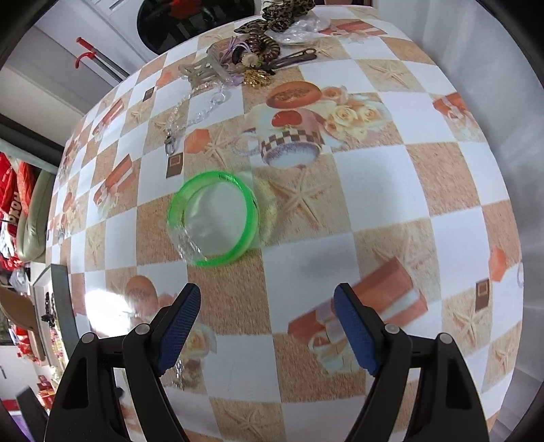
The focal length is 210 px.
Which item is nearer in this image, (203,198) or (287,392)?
(287,392)

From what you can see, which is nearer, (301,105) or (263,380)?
(263,380)

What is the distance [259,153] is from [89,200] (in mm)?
271

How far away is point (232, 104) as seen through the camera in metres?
0.18

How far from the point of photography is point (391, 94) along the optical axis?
14.4cm

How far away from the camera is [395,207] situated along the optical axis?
13.2 cm

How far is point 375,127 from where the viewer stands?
0.474ft

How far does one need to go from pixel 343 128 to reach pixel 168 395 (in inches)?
12.05

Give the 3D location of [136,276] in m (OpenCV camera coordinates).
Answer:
(-0.131, 0.044, 0.179)

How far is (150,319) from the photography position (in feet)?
0.55

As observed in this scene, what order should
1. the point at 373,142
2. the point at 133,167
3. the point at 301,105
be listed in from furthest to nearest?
the point at 133,167
the point at 301,105
the point at 373,142

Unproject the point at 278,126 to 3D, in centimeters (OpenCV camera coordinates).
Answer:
(1.1, -9.2, 16.6)

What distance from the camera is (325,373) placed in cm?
12.4

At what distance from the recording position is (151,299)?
0.17m

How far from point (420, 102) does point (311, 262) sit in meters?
0.20

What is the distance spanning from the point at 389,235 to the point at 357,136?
3.30 inches

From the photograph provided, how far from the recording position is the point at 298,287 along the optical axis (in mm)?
141

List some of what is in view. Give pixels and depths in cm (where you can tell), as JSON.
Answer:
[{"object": "clear chain", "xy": [218, 98]}, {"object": "table", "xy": [391, 170], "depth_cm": 13.6}]
